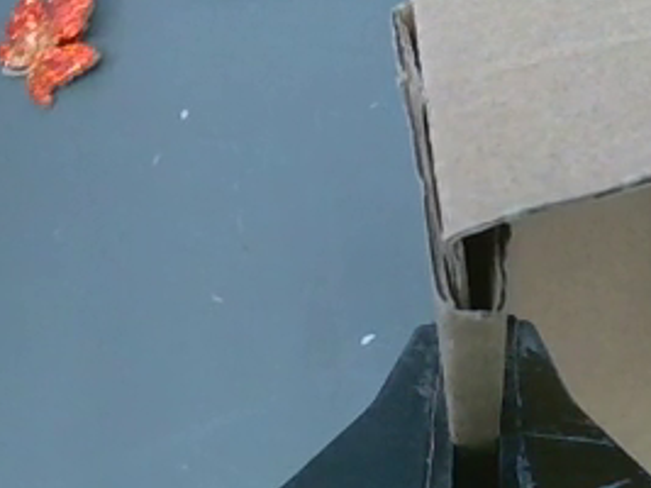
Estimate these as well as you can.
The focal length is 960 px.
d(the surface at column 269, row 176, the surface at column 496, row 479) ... 0.227 metres
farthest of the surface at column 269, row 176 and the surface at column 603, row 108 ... The surface at column 269, row 176
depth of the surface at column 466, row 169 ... 0.091 metres
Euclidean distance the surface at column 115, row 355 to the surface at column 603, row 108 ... 0.245 metres
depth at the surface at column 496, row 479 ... 0.099 metres
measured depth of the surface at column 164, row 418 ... 0.301 metres
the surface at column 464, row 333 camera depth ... 0.094 metres
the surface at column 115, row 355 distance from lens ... 0.315 metres
